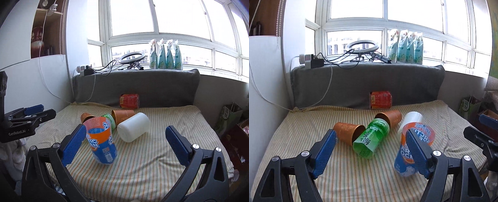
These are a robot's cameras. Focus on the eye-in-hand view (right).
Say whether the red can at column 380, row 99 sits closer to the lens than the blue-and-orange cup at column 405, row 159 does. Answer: no
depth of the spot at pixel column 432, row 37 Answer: 119.8 cm
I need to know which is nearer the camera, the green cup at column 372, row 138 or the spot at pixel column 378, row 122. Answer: the green cup at column 372, row 138
